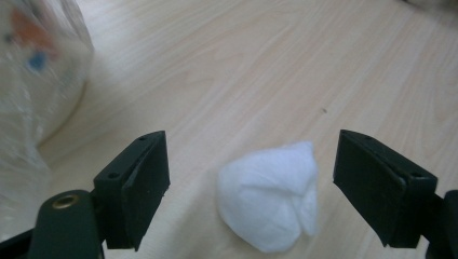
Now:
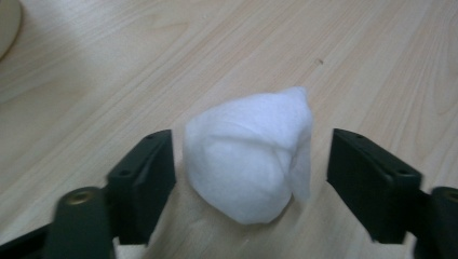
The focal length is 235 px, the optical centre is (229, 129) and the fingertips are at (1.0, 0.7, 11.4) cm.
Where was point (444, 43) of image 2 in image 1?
[431, 92]
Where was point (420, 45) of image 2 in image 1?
[410, 94]
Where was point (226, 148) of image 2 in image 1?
[252, 195]
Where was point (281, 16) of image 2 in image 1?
[290, 70]
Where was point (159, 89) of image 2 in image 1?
[193, 136]
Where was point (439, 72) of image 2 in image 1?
[426, 118]
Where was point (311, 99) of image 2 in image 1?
[317, 145]
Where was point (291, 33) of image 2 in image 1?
[299, 86]
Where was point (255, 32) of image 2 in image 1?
[269, 85]
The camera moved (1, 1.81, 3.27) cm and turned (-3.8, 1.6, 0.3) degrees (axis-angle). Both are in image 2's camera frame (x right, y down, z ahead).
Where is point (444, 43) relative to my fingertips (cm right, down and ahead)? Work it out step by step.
In image 1: (431, 92)
Lens distortion: small
With the camera's turn undone = (431, 92) rotated by (3.8, -1.6, -0.3) degrees = (422, 76)
Disparity in y = 76 − 43 = 33 px
Pixels from centre = 76 − 129 = -53 px
Depth = (focal length × move down − pixels from centre × move ahead) / disparity = (235 × 1.81 − (-53) × 3.27) / 33 = (425.35 − (-173.31)) / 33 = 598.66 / 33 = 18.1 cm
Right of the camera ≈ 16.7 cm
Down from the camera ≈ -6.7 cm
Offset = (right, down, depth) − fingertips = (16.7, -6.7, 18.1) − (1.0, 0.7, 11.4) = (15.7, -7.4, 6.7) cm
Between the fingers? no
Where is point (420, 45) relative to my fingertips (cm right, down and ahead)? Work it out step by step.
In image 1: (410, 94)
Lens distortion: small
With the camera's turn undone = (410, 94) rotated by (3.8, -1.6, -0.3) degrees = (402, 78)
Disparity in y = 78 − 45 = 33 px
Pixels from centre = 78 − 129 = -51 px
Depth = (focal length × move down − pixels from centre × move ahead) / disparity = (235 × 1.81 − (-51) × 3.27) / 33 = (425.35 − (-166.77)) / 33 = 592.12 / 33 = 17.9 cm
Right of the camera ≈ 14.7 cm
Down from the camera ≈ -6.5 cm
Offset = (right, down, depth) − fingertips = (14.7, -6.5, 17.9) − (1.0, 0.7, 11.4) = (13.7, -7.2, 6.5) cm
Between the fingers? no
